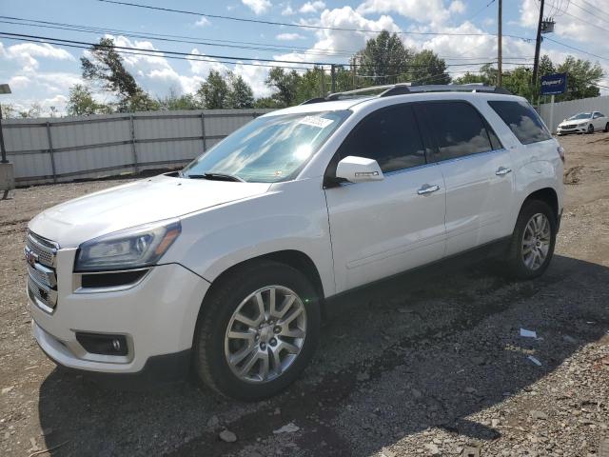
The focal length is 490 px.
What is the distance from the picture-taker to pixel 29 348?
377 centimetres

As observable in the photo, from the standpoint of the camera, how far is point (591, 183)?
1105 centimetres

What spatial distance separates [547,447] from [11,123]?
58.7 feet

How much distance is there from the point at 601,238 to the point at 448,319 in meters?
3.64

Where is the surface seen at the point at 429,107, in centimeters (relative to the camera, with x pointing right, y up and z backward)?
(102, 99, -395)

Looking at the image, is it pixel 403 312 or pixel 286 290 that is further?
pixel 403 312

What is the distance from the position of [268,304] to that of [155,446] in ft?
3.17

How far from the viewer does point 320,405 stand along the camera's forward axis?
290cm

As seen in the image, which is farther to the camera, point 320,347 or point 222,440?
point 320,347

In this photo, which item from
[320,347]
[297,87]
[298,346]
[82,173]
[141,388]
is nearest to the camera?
[141,388]

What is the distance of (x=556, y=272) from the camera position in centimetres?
512

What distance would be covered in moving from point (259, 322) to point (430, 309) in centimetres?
196

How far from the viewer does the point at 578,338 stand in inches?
143

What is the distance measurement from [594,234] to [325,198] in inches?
204

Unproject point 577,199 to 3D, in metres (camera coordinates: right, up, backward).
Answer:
(5.17, 0.55, -9.20)

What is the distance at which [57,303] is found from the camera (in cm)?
258

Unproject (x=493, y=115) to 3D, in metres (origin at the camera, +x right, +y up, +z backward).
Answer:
(1.73, 1.03, -4.45)

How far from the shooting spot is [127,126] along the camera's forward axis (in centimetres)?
1830

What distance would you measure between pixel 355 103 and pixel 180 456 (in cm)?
260

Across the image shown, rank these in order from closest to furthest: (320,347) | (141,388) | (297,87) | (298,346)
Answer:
(141,388)
(298,346)
(320,347)
(297,87)

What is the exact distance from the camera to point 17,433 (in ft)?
8.98

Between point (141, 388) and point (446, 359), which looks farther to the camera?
point (446, 359)

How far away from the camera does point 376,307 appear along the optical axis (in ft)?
14.2
